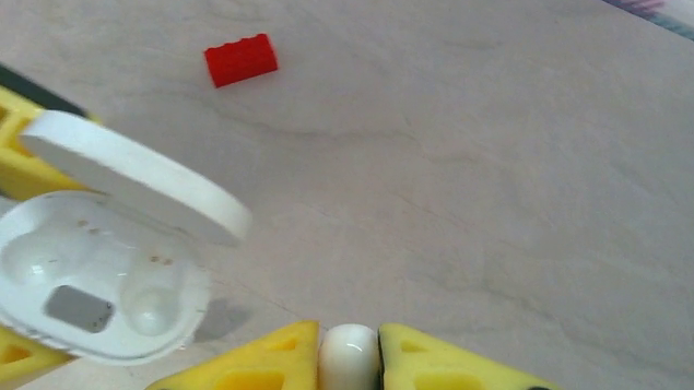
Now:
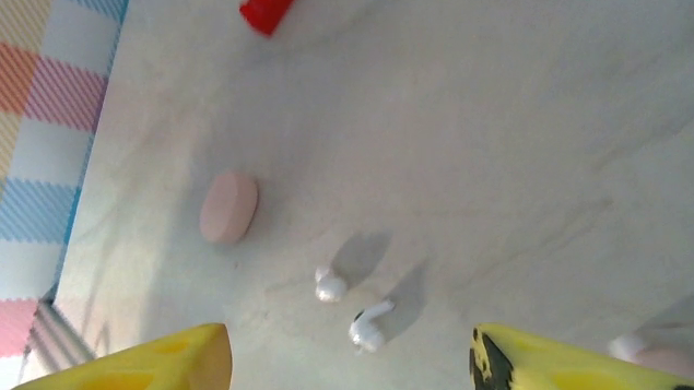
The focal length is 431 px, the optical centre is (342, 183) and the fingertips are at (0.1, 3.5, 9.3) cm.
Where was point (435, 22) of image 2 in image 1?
[356, 179]
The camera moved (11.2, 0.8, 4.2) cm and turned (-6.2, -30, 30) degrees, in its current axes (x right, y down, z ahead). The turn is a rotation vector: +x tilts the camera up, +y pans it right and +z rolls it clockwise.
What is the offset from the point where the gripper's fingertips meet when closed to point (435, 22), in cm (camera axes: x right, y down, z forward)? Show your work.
Same point in image 1: (356, 179)
Lens distortion: small
With the camera's turn undone = (356, 179) rotated by (6.2, 30, -30) degrees = (580, 55)
Disparity in x = 580 − 435 = 145 px
Pixels from centre = 580 − 342 = 238 px
Depth = (focal length × move right − pixels from centre × move ahead) ÷ disparity = (431 × 11.2 − 238 × 4.2) ÷ 145 = (4827.2 − 999.6) ÷ 145 = 3827.6 ÷ 145 = 26.4 cm
Right of the camera = (x − centre x) × depth ÷ focal length = (435 − 342) × 26.4 ÷ 431 = 5.7 cm
Down from the camera = (y − centre y) × depth ÷ focal length = (22 − 183) × 26.4 ÷ 431 = -9.9 cm
Offset = (right, down, depth) − fingertips = (5.7, -9.9, 26.4) − (0.1, 3.5, 9.3) = (5.6, -13.4, 17.1) cm
Would the fingertips close on that exact spot? no
